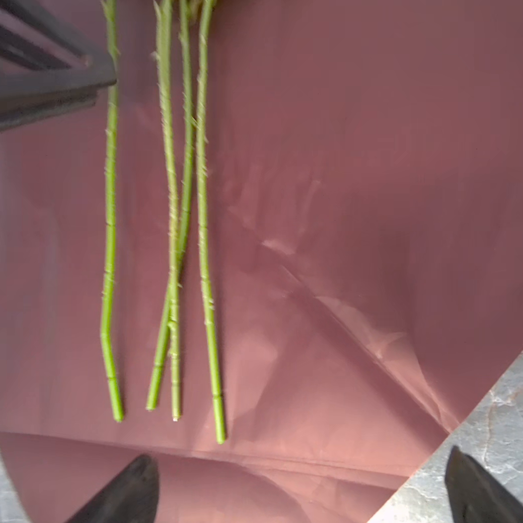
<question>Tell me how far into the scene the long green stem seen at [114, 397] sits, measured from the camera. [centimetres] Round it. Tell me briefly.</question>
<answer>Roughly 25 cm from the viewpoint.</answer>
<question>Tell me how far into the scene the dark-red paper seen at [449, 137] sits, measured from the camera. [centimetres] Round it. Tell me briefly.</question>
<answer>Roughly 22 cm from the viewpoint.</answer>
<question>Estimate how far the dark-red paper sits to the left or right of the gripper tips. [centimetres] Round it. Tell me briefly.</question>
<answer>Approximately 10 cm right.</answer>
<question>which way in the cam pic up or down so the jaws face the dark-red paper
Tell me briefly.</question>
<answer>Move the hand up.</answer>
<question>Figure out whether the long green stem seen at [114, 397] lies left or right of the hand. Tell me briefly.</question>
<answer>Left, that's it.</answer>
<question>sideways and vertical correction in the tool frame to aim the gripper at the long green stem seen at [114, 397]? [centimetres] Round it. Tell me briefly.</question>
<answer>Move 14 cm left and 10 cm down.</answer>
